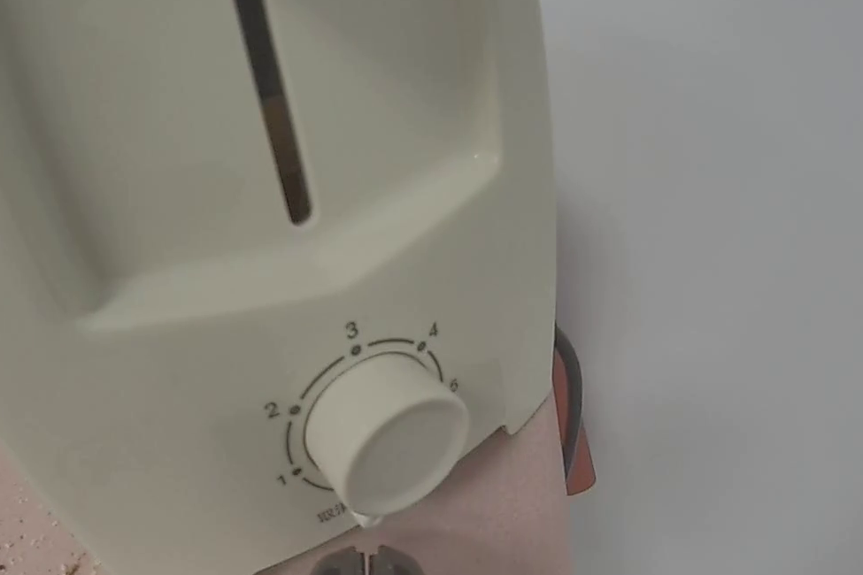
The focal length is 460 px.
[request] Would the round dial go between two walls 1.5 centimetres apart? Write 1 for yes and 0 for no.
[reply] 0
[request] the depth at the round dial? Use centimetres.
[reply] 7.9 centimetres
